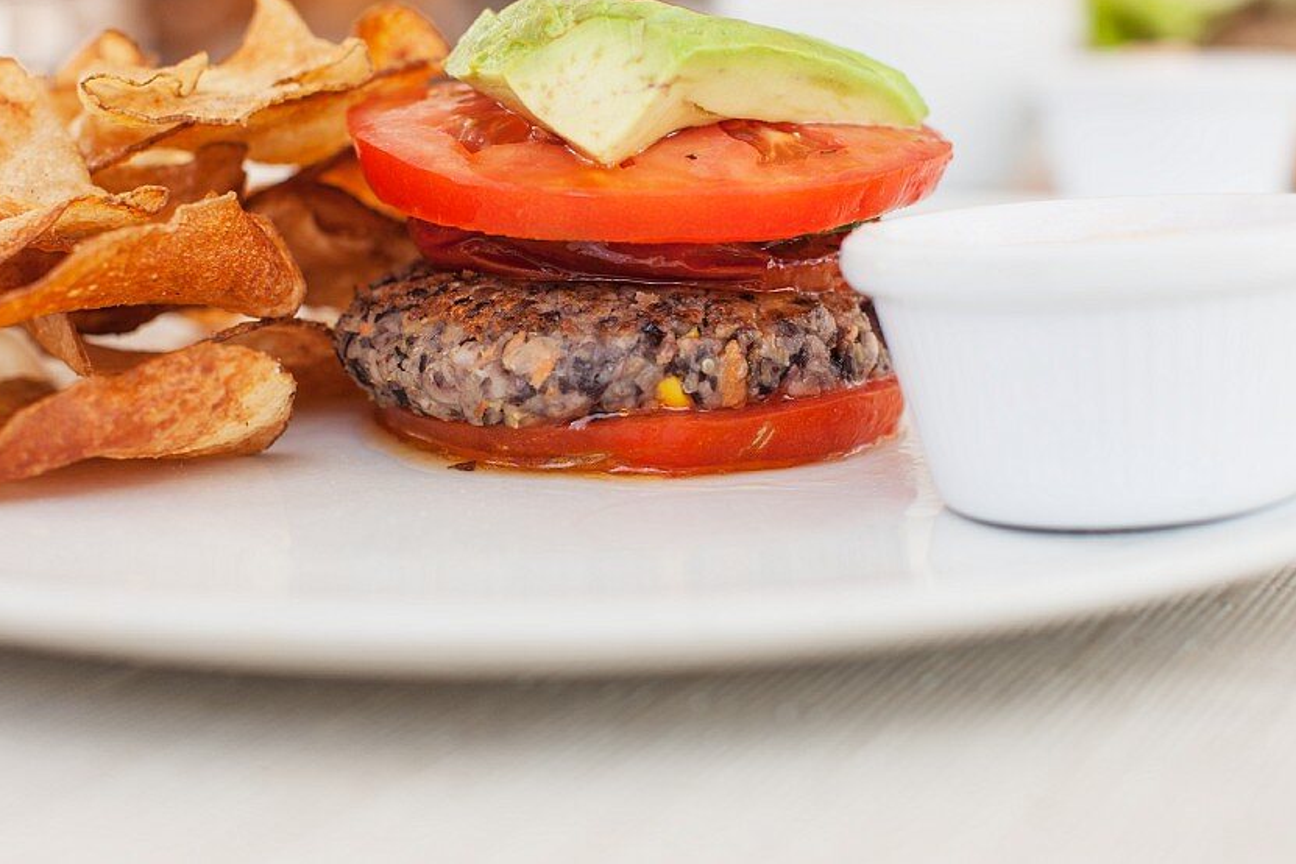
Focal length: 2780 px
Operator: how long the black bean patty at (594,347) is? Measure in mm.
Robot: 82 millimeters
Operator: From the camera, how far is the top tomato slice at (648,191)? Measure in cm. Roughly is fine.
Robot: 40 centimeters
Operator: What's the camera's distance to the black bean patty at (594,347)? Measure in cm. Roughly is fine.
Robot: 41 centimeters
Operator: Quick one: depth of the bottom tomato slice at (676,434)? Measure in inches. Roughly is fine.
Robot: 16 inches
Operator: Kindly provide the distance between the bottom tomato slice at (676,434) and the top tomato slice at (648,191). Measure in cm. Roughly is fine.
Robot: 4 centimeters
